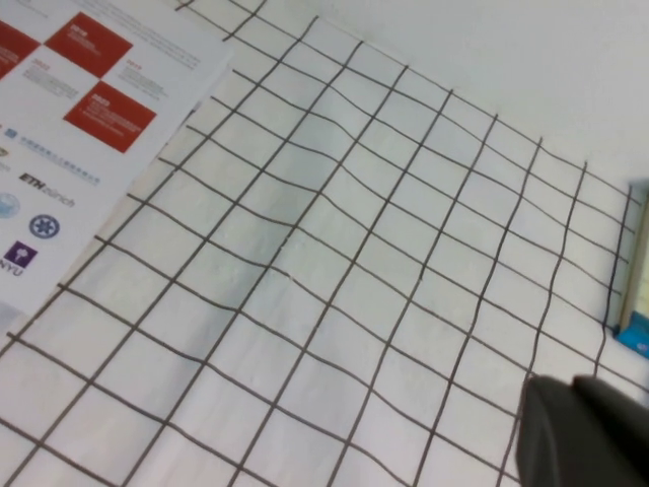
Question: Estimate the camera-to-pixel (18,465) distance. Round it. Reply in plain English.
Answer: The depth is 31 centimetres.

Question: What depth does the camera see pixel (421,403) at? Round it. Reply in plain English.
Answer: 40 centimetres, roughly.

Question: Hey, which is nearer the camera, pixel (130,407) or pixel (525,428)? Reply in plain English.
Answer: It's pixel (525,428).

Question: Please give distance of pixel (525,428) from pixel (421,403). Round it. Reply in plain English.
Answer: Somewhere around 29 centimetres.

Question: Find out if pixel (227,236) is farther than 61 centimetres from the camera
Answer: No

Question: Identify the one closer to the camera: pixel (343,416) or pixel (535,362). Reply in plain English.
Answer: pixel (343,416)

